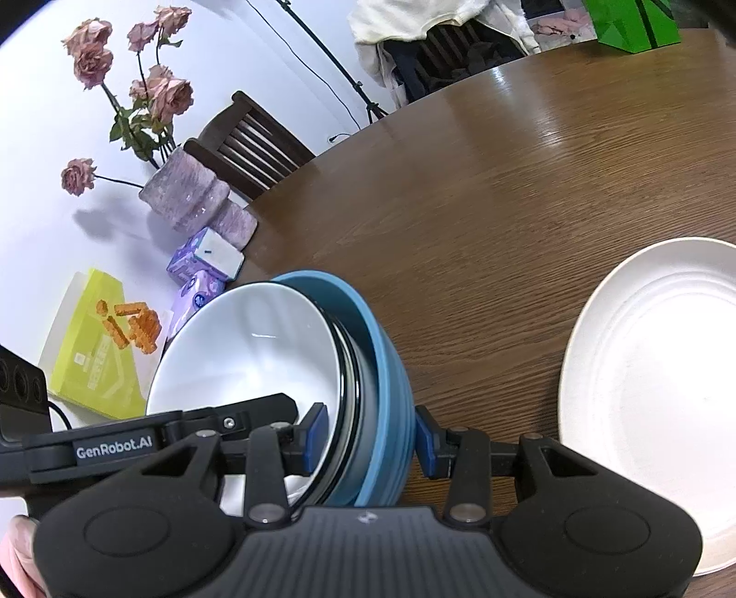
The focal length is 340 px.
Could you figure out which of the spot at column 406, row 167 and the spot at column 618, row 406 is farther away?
spot at column 406, row 167
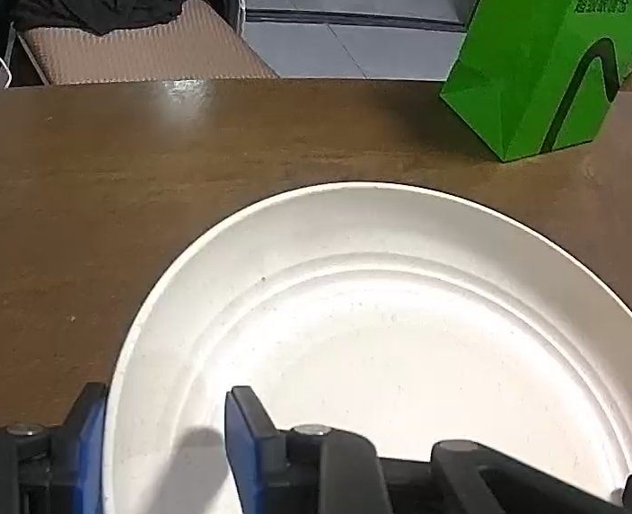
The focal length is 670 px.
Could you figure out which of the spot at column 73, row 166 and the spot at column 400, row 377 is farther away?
spot at column 73, row 166
